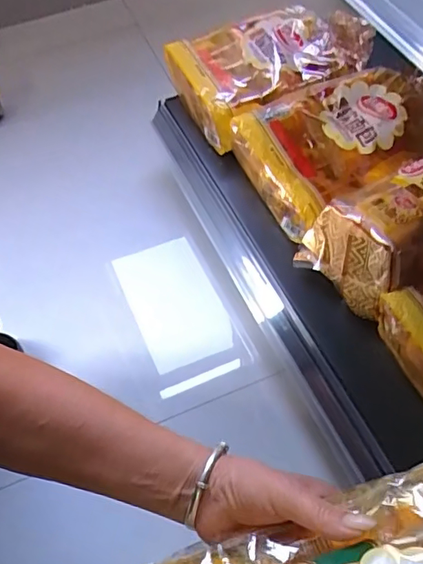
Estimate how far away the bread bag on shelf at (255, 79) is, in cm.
71.4
